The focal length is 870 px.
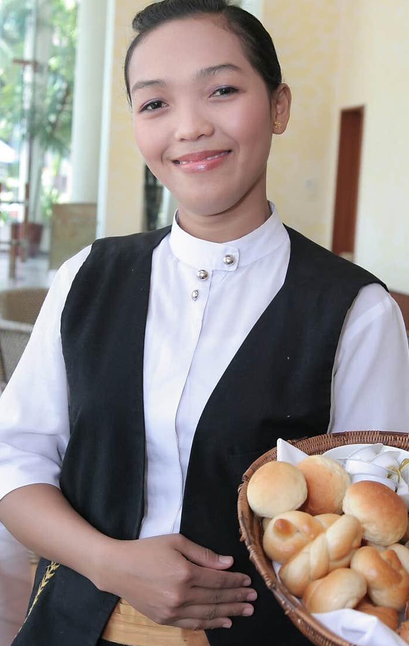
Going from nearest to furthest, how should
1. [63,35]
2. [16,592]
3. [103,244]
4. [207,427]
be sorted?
[207,427]
[103,244]
[16,592]
[63,35]

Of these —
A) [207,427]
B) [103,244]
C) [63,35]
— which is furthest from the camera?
[63,35]

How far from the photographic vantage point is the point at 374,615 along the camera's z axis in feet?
2.63

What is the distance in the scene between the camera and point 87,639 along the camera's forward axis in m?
1.15

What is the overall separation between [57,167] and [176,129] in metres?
7.23

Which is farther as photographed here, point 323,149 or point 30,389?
point 323,149

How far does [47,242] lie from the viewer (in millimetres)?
8069

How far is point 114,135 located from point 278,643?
6.87 meters

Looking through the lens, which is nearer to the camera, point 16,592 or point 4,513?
point 4,513

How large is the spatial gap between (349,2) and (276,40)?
2.57ft

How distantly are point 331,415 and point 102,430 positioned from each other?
0.32m

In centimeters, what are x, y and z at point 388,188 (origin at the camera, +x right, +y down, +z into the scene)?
(152, -111, 719)

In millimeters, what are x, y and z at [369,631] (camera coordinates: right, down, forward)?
(141, 264, 755)

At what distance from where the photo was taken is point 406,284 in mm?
6826

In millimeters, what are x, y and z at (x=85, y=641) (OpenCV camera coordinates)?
(-155, 412, 1148)

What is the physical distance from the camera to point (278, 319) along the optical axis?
3.88 ft

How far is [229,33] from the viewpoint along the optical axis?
3.86 feet

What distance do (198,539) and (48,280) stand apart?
7092 mm

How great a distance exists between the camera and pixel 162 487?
3.85 feet

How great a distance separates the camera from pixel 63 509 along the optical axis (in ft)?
3.81

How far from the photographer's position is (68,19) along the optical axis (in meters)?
7.92

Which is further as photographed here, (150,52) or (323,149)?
(323,149)

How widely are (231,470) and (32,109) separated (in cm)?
739
